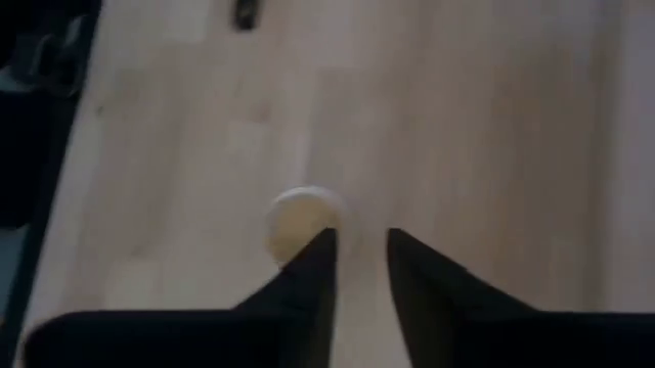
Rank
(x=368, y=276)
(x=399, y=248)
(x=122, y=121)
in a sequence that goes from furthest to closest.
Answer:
1. (x=122, y=121)
2. (x=368, y=276)
3. (x=399, y=248)

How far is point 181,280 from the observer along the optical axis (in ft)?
1.054

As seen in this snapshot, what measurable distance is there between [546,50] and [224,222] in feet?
1.225

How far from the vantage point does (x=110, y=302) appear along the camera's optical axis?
0.320 m

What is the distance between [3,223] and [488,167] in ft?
1.590

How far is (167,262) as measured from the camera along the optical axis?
32.4 cm

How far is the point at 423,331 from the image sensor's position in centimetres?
7.5

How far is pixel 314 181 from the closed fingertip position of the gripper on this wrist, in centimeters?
22.5

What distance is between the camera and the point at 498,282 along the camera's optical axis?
12.38 inches

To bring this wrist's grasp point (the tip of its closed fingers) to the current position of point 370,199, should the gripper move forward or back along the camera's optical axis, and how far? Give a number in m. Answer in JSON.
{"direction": "forward", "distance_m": 0.218}

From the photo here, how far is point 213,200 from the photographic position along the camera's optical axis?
331mm

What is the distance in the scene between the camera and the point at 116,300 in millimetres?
320

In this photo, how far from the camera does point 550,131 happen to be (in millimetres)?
332

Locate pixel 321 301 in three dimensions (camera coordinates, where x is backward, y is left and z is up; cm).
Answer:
(-6.6, 0.2, -2.3)

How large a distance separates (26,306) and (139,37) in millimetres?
294

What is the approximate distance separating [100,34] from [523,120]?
1.495 feet

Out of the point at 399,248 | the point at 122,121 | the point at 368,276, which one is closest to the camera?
the point at 399,248

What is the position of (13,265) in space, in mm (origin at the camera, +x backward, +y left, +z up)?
(-326, 313, -79)

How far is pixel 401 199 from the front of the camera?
0.327 m

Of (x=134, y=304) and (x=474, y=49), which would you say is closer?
(x=134, y=304)

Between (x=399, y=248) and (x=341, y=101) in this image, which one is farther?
(x=341, y=101)

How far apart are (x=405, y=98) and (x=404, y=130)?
0.110 feet

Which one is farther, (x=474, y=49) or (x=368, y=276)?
(x=474, y=49)

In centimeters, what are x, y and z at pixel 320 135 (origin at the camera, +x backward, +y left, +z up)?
(-33.7, 1.0, 5.1)

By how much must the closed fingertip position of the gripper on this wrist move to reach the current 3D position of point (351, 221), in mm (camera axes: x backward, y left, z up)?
(-216, -9, -16)

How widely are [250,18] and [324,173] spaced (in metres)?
0.185

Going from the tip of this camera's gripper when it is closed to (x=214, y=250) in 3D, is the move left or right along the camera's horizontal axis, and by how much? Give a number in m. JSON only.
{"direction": "left", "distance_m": 0.124}
